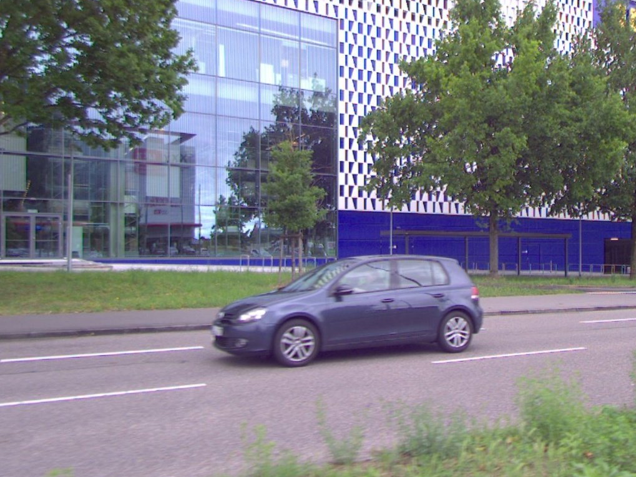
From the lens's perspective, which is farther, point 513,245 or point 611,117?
point 513,245

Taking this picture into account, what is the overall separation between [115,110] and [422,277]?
12525mm

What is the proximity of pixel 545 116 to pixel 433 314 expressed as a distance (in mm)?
20376

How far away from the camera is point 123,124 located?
1905 cm

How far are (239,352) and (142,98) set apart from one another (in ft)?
39.9

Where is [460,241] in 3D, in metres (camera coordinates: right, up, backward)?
(10.67, -0.19, -44.99)

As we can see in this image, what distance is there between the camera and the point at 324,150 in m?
46.8

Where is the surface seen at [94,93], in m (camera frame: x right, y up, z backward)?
(-5.55, 3.51, -16.34)

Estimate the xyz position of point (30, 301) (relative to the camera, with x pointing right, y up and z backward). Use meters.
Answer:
(-7.60, -1.63, -17.55)

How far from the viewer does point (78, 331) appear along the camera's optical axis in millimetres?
13086

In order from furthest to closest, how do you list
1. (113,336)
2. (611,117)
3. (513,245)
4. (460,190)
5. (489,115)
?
1. (513,245)
2. (460,190)
3. (489,115)
4. (611,117)
5. (113,336)

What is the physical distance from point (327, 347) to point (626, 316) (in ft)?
29.7

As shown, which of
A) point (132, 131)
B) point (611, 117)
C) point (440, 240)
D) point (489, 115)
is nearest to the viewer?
point (132, 131)

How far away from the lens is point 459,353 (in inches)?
341

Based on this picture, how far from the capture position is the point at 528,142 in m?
28.0

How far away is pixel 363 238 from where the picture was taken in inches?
1636

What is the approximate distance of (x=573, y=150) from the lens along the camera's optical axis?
26540mm

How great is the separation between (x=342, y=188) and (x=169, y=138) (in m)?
11.2

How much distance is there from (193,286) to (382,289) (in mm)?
12153

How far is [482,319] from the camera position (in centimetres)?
941

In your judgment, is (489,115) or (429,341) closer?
(429,341)

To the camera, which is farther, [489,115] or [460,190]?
[460,190]

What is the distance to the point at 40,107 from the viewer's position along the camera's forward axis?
1711 cm
